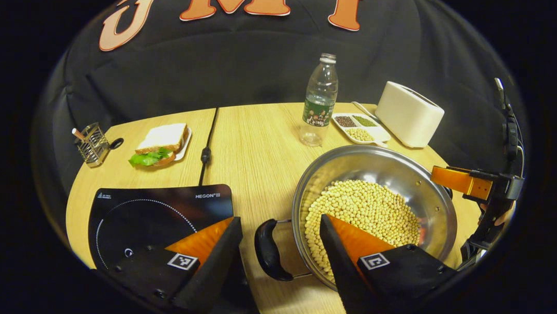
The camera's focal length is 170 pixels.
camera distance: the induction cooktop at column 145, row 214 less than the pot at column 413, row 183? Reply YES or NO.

YES.

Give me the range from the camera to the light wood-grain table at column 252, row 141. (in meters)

Around 0.369 meters.

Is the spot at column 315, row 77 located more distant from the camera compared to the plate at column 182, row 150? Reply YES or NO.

NO.

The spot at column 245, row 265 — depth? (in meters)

Around 0.166 meters.

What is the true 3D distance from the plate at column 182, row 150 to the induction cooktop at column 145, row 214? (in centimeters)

Around 18.9 centimeters.

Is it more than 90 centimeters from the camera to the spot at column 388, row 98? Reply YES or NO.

NO.

